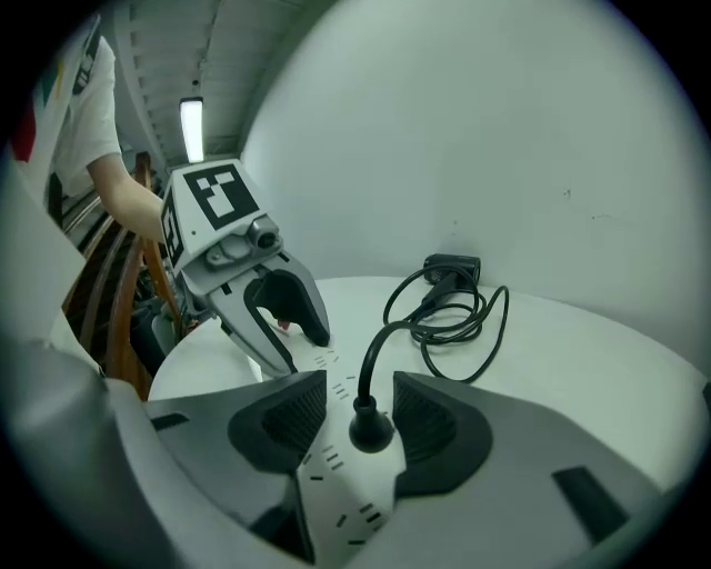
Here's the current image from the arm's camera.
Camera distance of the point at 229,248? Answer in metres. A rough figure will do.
0.12
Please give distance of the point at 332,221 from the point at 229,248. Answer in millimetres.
595
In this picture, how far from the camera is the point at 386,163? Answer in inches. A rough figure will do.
16
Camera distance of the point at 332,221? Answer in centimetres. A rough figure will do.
67
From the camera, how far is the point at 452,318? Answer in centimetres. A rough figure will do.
24
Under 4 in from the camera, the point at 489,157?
Nope.
